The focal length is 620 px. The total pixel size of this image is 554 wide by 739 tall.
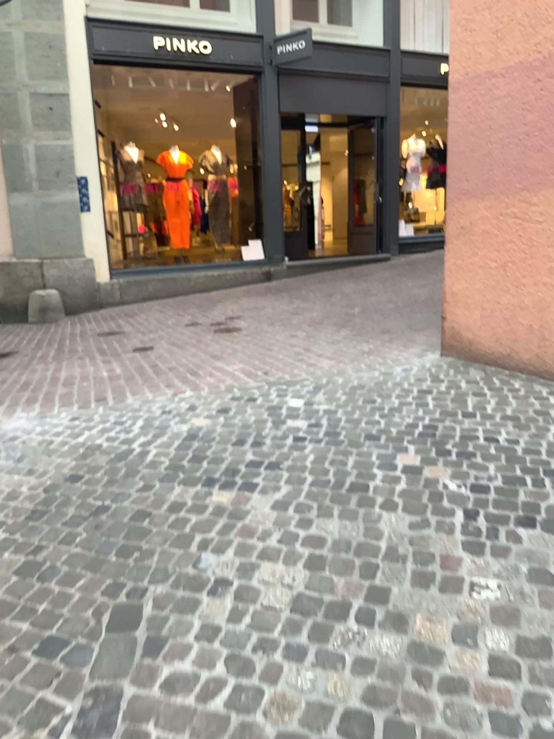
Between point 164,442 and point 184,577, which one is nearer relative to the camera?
point 184,577

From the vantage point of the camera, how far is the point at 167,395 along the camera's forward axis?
3977mm

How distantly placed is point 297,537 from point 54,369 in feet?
9.85

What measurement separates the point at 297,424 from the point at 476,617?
1619mm

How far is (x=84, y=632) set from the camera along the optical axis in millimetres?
2041

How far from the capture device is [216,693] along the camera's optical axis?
1.77 metres

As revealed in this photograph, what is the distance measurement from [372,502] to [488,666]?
0.91 meters

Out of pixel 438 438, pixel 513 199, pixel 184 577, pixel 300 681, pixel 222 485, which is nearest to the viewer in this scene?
pixel 300 681

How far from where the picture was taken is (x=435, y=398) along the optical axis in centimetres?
367

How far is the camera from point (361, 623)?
1986mm

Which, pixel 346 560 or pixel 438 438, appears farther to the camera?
pixel 438 438

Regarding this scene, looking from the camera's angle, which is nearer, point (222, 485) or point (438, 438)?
point (222, 485)

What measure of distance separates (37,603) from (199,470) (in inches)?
39.1

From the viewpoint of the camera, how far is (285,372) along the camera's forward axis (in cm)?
432

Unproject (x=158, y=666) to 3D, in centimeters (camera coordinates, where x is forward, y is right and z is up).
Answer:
(188, -35, -92)

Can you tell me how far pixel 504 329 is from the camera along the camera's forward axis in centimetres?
403

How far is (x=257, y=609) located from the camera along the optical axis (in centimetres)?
208

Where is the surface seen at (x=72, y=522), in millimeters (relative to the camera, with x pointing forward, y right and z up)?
(2637, -862, -682)

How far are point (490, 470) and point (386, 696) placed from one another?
1351mm

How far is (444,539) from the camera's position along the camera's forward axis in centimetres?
235

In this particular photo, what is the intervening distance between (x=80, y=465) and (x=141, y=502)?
538mm

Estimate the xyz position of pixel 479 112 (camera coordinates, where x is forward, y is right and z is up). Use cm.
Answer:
(393, 128, 157)

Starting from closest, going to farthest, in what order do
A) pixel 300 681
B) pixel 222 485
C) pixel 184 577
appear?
pixel 300 681 < pixel 184 577 < pixel 222 485
